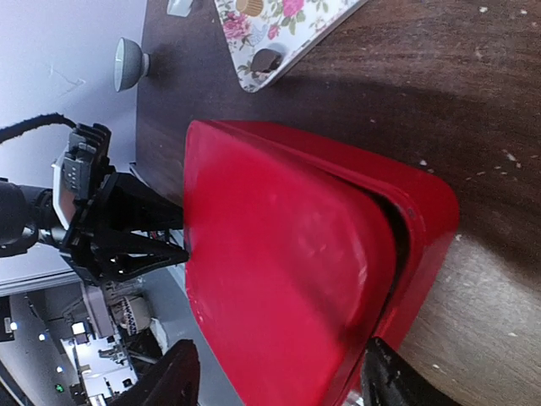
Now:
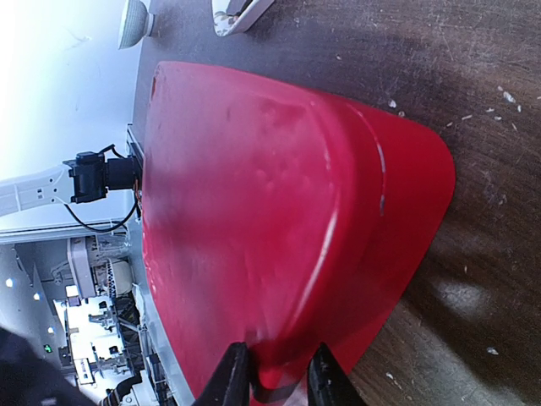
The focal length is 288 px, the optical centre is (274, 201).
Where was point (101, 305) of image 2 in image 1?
[109, 340]
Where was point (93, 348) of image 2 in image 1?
[107, 383]
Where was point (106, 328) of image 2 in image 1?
[118, 362]
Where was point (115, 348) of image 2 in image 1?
[128, 380]
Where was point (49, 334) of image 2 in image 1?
[58, 373]
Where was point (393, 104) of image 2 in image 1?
[423, 163]
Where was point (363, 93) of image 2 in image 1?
[398, 153]
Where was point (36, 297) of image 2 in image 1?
[41, 337]
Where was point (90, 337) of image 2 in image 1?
[103, 373]
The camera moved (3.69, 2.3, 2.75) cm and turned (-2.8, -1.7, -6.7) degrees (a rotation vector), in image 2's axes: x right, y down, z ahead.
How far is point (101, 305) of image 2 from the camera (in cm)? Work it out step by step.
Match in image 1: (109, 340)
Lens distortion: too large to triangulate
Depth ≈ 346.3 cm
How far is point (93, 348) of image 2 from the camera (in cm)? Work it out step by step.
Match in image 1: (107, 383)
Lens distortion: too large to triangulate
Depth ≈ 276.1 cm
